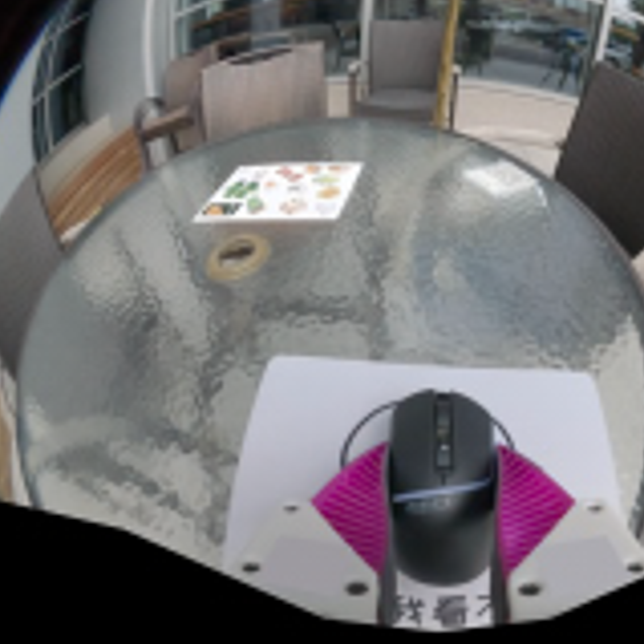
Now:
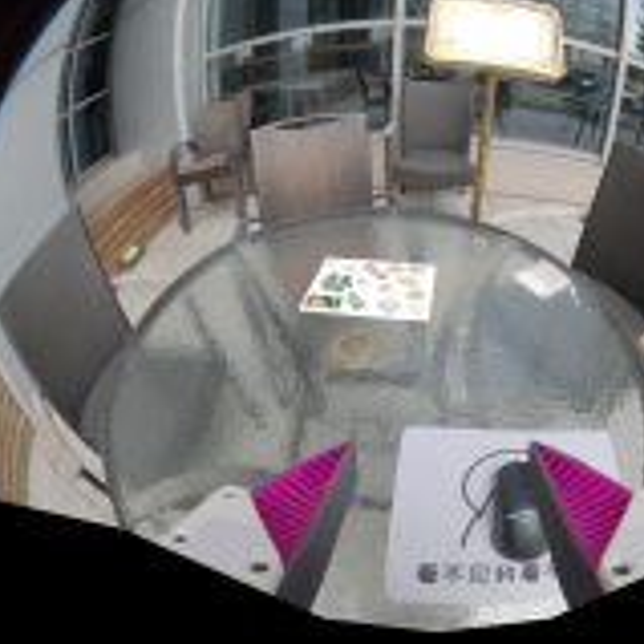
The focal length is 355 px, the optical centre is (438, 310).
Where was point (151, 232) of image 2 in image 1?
[118, 193]
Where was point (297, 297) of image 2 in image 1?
[196, 209]
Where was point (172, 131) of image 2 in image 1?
[139, 91]
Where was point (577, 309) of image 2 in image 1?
[547, 217]
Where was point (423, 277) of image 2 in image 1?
[343, 175]
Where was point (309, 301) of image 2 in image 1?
[206, 211]
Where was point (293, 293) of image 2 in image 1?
[196, 207]
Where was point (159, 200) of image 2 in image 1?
[126, 160]
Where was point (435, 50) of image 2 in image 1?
out of view
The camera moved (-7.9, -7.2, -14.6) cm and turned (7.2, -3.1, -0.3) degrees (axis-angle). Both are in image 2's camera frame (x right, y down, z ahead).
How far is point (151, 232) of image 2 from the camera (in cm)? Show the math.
Match in image 1: (118, 193)
Lens distortion: too large to triangulate
Estimated depth ≈ 221.2 cm
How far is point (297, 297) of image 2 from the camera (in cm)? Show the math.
Match in image 1: (196, 209)
Lens distortion: too large to triangulate
Estimated depth ≈ 58.4 cm
